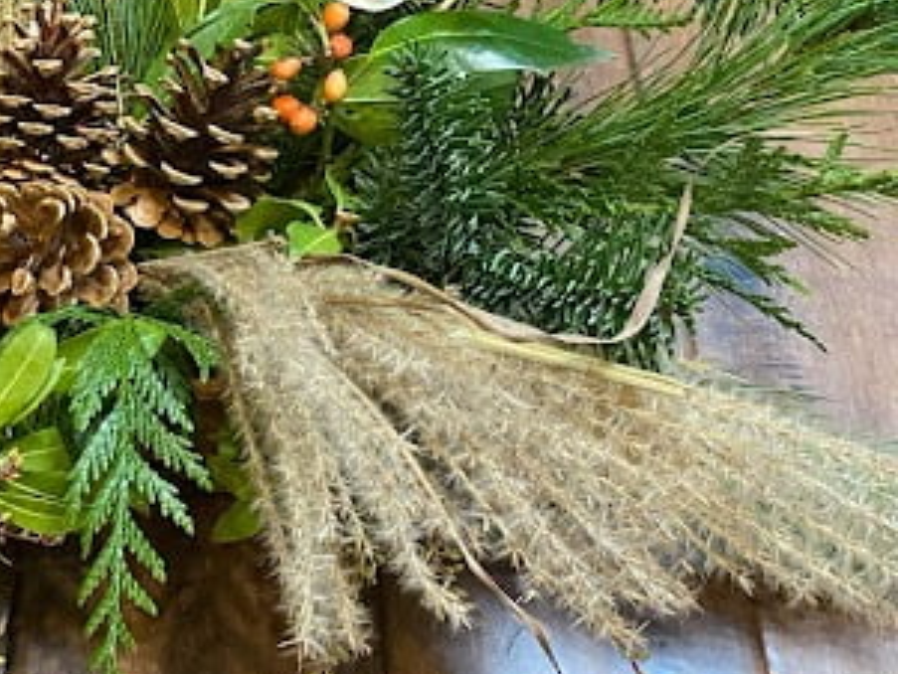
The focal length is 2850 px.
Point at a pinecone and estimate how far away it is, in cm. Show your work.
Location: (201, 147)
Edges: (168, 237), (240, 43)
Span in the image = √((240 - 168)² + (237 - 43)²) = 207 px
Real span ≈ 7.8 cm
Distance from the camera = focal length × real span / span in the image = 2850 × 7.8 / 207 = 107.4 cm
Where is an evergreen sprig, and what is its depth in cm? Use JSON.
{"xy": [129, 469], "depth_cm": 102.4}
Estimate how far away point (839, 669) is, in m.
1.10
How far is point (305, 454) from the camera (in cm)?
99.7
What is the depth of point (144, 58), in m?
1.17
